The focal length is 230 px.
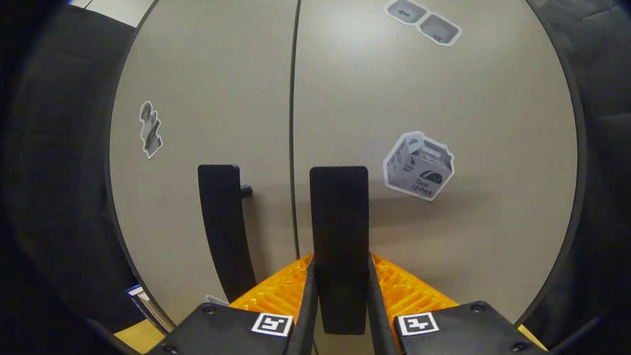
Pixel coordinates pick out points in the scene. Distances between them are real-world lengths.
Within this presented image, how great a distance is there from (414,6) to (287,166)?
6.99 inches

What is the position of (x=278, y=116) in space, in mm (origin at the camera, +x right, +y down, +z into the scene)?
(-26, -47, 147)

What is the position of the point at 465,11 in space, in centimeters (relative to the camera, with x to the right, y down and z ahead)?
(12.3, -15.9, 10.6)

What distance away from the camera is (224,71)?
0.500 ft

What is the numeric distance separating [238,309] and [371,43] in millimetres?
189

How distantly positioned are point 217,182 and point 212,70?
0.374ft

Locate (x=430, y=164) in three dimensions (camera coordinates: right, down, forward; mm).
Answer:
(74, -9, 131)

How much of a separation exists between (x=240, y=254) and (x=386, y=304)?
8.8cm

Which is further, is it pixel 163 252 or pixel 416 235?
pixel 163 252

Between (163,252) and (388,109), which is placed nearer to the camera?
(388,109)

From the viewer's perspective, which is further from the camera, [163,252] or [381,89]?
[163,252]

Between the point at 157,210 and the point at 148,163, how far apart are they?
2.05 inches

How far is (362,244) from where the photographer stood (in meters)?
0.11

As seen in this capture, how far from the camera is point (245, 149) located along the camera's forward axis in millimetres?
154

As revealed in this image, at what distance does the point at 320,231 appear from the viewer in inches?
4.46

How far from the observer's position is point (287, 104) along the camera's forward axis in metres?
0.14

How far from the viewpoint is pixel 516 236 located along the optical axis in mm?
120

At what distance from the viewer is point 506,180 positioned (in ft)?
0.39

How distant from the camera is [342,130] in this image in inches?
5.51

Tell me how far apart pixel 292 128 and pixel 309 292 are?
11.3 cm

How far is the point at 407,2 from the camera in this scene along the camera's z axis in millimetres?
117
